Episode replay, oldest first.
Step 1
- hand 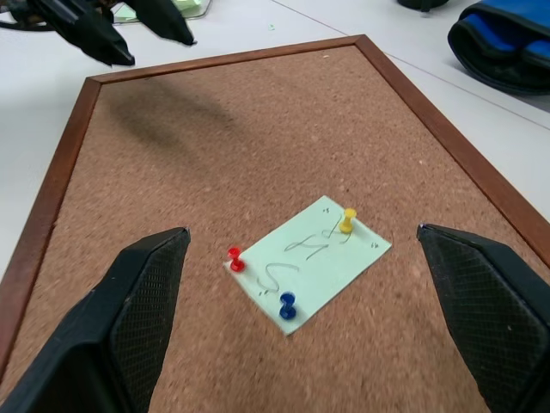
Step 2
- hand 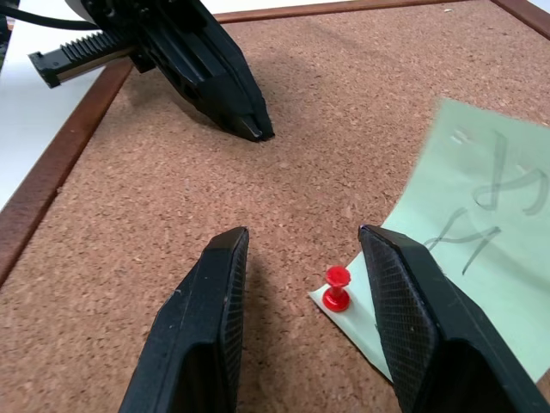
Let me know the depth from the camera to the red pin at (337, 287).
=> 3.6 inches
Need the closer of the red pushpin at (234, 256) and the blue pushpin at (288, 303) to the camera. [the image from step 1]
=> the blue pushpin
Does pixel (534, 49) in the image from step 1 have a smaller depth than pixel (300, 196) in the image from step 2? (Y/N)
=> N
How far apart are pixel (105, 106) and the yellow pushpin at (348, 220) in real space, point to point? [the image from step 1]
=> 9.8 inches
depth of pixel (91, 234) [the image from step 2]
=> 5.0 inches
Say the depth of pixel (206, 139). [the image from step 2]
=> 6.3 inches
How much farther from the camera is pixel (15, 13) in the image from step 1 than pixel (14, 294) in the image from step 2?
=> 4.6 inches
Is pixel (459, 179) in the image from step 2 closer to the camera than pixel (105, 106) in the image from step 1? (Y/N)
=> Y
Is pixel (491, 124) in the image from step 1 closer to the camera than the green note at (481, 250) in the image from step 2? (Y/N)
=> N
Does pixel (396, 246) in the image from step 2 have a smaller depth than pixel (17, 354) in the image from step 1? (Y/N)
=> Y
